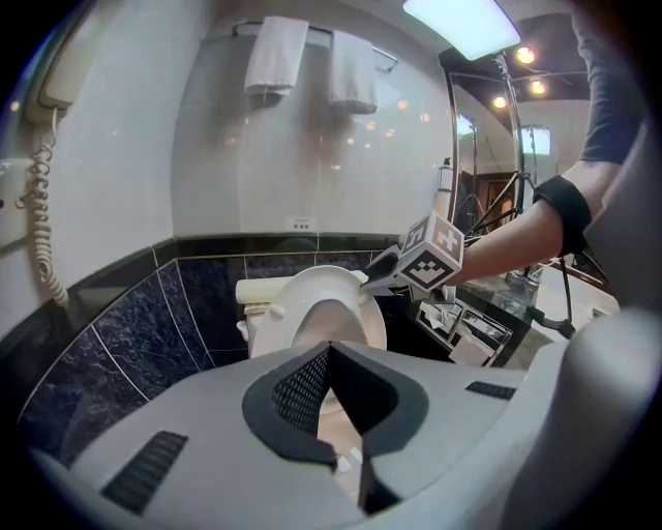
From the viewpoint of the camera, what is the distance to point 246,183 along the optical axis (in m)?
0.391

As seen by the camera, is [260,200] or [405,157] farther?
[405,157]

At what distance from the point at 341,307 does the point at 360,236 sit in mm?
310

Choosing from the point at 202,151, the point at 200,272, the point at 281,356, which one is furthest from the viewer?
the point at 200,272

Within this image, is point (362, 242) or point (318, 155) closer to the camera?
point (318, 155)

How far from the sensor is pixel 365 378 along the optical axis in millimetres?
70

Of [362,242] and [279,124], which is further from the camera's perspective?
[362,242]

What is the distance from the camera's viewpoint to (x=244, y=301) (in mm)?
417

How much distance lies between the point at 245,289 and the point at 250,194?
27.7 centimetres

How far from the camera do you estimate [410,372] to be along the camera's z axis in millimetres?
61

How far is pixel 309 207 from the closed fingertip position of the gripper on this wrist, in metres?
0.435

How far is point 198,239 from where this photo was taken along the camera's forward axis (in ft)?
1.274

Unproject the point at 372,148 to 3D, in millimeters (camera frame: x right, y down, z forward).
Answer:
(158, -406, 472)

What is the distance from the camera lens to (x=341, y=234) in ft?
1.764

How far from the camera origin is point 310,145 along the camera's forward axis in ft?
1.345

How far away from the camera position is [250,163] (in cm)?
37.5

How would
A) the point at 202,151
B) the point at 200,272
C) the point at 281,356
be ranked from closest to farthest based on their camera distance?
1. the point at 281,356
2. the point at 202,151
3. the point at 200,272

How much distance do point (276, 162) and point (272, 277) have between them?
364mm

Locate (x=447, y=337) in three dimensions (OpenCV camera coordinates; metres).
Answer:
(0.398, 0.252, 0.420)

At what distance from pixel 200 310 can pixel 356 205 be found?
669 mm

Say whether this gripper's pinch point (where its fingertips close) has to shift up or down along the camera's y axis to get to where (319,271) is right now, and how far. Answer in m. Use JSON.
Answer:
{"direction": "up", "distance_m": 0.033}

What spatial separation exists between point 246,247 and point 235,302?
0.667 feet

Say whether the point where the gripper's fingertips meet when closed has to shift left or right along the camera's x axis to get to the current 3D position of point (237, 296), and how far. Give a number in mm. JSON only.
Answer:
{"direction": "left", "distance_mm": 269}

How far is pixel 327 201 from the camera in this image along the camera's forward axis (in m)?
0.486

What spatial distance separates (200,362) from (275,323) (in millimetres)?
447

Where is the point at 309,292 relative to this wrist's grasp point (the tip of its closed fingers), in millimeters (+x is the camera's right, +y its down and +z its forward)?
(-50, 14, 240)

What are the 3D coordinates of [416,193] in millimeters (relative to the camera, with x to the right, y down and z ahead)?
(378, -301, 589)
